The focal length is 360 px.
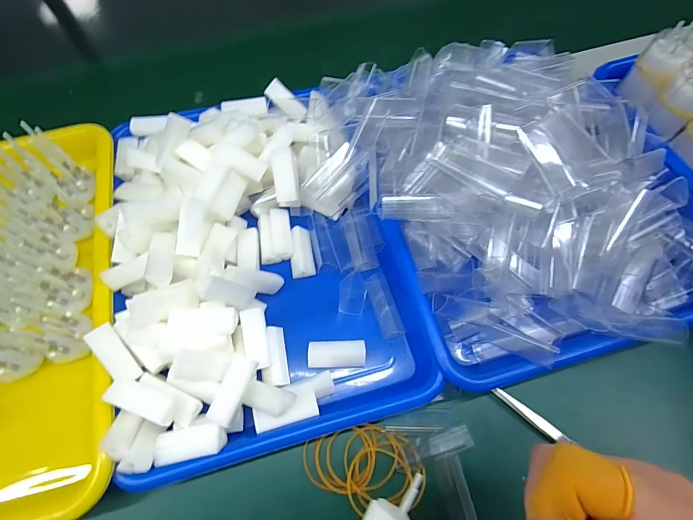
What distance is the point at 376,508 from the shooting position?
0.166 m

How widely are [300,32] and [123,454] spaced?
1642 millimetres

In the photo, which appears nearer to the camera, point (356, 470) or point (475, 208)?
point (356, 470)

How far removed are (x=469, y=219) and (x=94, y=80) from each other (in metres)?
1.395

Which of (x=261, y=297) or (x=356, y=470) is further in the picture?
(x=261, y=297)

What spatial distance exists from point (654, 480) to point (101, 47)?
5.073ft

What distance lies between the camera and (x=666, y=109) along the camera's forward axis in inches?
13.03

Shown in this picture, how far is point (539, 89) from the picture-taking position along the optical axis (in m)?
0.310

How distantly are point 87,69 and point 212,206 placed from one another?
4.142 ft

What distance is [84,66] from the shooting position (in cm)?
115.9

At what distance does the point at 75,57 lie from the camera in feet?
3.743

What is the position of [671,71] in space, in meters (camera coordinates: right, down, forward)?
(0.286, -0.165, 0.319)

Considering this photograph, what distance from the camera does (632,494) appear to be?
13.2cm

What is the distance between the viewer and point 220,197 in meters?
0.305

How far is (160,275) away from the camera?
0.269 metres

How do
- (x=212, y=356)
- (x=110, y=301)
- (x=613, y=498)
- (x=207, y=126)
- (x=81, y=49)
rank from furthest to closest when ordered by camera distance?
(x=81, y=49) → (x=207, y=126) → (x=110, y=301) → (x=212, y=356) → (x=613, y=498)

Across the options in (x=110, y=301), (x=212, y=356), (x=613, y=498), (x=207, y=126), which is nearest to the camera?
(x=613, y=498)

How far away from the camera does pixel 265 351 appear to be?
0.905 feet

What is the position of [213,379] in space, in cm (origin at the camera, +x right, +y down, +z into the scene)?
(-9.5, 8.5, 25.8)

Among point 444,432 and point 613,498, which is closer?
point 613,498

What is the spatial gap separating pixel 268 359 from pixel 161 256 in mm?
112

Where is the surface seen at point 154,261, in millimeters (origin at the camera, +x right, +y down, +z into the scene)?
(-143, 1, 269)

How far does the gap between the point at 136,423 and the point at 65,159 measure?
0.824 ft
